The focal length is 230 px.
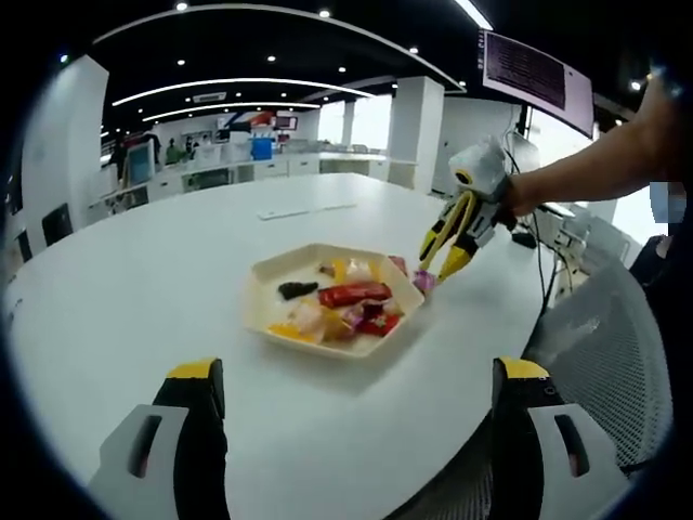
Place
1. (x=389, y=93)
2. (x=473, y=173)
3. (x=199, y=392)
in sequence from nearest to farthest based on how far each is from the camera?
1. (x=199, y=392)
2. (x=473, y=173)
3. (x=389, y=93)

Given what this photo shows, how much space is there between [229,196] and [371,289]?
0.74m

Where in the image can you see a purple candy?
(422, 284)

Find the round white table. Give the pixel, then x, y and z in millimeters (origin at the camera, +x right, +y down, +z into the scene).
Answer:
[162,271], at (-345, 13, 303)

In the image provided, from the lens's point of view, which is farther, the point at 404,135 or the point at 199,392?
the point at 404,135

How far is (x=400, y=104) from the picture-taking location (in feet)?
12.00

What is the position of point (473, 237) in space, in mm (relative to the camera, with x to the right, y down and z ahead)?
(159, -35, 280)

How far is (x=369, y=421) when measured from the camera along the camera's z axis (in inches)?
6.28

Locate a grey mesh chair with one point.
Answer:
(606, 347)

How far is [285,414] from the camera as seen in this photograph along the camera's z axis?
0.16 m

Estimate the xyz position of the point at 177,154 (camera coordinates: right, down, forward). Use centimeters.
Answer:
(-432.7, -265.5, 379.9)

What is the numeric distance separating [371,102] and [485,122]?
3.04 metres

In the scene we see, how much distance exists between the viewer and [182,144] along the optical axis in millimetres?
4667

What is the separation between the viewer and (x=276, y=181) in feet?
3.24

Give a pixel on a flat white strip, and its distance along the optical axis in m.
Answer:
[305,209], 0.624 m

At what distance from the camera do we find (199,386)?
0.07 m

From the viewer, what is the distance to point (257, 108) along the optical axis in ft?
17.65

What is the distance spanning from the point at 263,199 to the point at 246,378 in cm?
64.7

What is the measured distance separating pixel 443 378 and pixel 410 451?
8.7 centimetres

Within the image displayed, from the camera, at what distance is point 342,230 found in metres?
0.51

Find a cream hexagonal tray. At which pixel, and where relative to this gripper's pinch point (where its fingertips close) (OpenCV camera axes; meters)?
[260,291], offset (-0.122, -0.014, 0.155)

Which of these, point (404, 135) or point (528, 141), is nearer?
point (528, 141)
